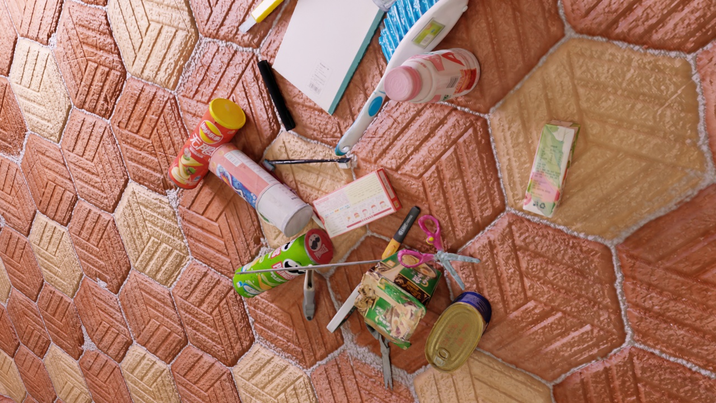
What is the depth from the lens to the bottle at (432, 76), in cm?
66.6
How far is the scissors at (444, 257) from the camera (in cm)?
81.7
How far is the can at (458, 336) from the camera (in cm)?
84.7
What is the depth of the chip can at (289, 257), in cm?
100.7
